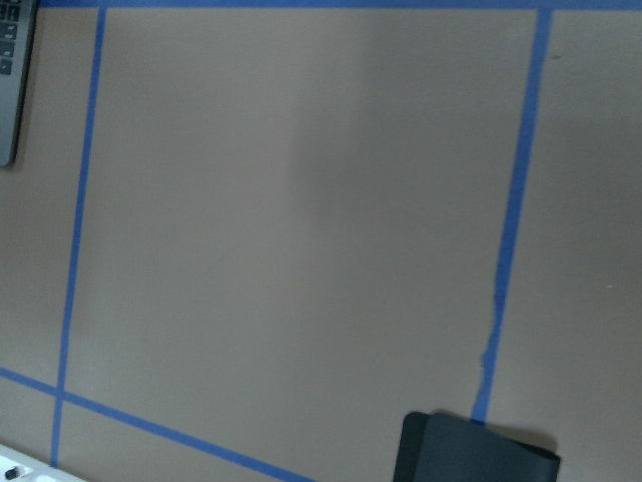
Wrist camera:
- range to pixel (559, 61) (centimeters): 32.0
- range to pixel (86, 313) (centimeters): 46.0
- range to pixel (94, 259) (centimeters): 45.5
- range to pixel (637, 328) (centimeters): 30.8
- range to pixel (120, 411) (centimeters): 44.8
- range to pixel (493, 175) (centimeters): 33.5
